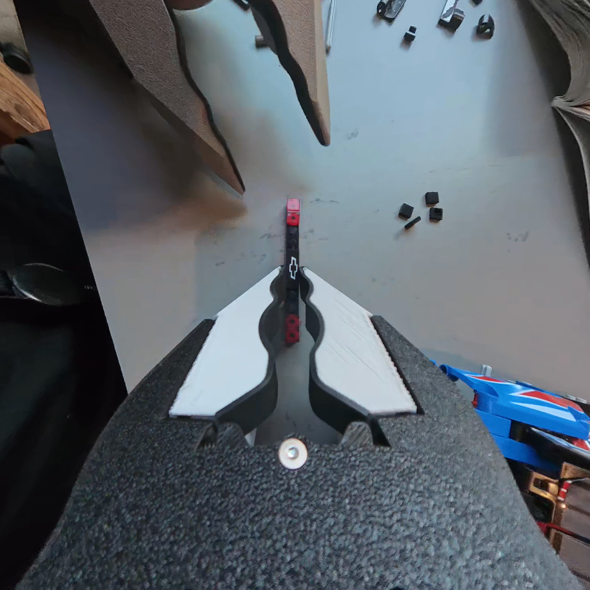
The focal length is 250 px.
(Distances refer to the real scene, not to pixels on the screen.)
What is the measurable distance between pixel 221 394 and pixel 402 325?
0.132 meters

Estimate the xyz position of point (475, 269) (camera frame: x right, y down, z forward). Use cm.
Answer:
(12.6, -1.8, 17.3)

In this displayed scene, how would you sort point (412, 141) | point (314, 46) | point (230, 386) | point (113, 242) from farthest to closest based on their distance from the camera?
point (412, 141) → point (113, 242) → point (314, 46) → point (230, 386)

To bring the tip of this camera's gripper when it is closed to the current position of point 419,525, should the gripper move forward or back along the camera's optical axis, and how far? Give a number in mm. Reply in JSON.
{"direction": "back", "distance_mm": 110}

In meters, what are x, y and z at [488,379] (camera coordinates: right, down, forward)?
(0.098, 0.043, 0.125)

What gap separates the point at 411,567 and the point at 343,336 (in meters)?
0.056

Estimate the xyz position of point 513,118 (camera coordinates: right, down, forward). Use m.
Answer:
(0.167, -0.134, 0.188)

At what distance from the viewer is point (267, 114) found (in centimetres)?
16.8

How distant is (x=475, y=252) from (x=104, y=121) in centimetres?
26.0

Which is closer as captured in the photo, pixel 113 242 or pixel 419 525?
pixel 419 525

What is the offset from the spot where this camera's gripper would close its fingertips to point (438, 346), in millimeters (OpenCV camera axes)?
(96, 48, 12)

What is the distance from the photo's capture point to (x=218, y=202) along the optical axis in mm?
159

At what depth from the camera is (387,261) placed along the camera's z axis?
0.167 m

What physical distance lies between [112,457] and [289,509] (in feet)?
0.133

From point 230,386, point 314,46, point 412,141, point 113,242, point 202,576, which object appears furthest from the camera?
point 412,141

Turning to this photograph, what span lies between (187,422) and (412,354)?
6.9cm

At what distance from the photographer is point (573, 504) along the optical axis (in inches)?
3.76

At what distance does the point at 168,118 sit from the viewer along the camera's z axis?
4.48 inches

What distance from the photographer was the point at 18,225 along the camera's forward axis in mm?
181

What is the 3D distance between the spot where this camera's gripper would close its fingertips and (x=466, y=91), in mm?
193

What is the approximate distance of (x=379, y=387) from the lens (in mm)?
70

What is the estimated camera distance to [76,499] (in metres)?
0.048

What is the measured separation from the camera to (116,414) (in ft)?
0.205

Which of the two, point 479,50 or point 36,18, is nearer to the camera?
point 36,18

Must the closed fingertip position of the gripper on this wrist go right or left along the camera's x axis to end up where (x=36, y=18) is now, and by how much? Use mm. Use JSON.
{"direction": "left", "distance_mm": 164}

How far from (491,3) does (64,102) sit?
12.73 inches
